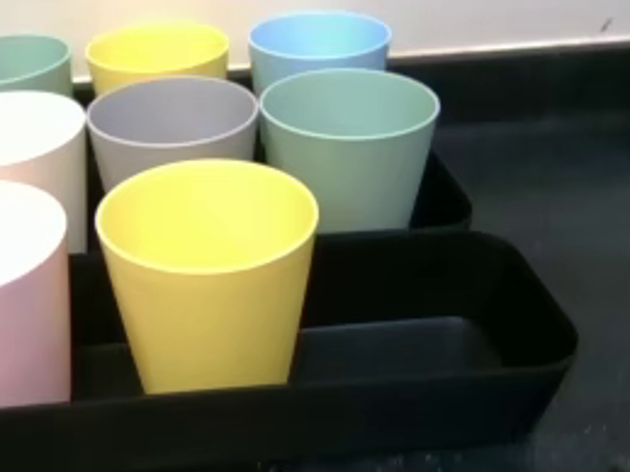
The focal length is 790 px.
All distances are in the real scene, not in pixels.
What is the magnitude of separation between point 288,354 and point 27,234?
10.7cm

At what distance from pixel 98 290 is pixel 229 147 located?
0.274 ft

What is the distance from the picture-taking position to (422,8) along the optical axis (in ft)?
1.60

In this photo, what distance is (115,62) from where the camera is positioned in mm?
426

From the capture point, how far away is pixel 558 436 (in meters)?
0.31

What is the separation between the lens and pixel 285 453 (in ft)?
0.95

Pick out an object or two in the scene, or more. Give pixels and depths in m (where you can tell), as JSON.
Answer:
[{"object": "yellow cup", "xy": [207, 268]}, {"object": "tray", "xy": [482, 395], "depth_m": 0.287}]

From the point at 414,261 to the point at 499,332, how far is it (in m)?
0.05

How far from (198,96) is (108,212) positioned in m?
0.12

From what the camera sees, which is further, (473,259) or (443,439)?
(473,259)

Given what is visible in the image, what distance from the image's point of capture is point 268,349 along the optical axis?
275 mm

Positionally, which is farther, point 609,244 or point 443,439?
point 609,244

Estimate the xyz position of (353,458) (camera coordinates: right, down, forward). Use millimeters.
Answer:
(13, 82, 297)

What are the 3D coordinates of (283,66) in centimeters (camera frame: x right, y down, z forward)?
(-1.7, -8.5, 40.4)

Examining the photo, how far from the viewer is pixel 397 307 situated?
36.1 centimetres

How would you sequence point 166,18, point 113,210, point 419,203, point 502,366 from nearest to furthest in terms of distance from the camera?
1. point 113,210
2. point 502,366
3. point 419,203
4. point 166,18

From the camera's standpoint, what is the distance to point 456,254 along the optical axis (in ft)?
1.15

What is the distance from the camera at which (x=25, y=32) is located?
17.64 inches
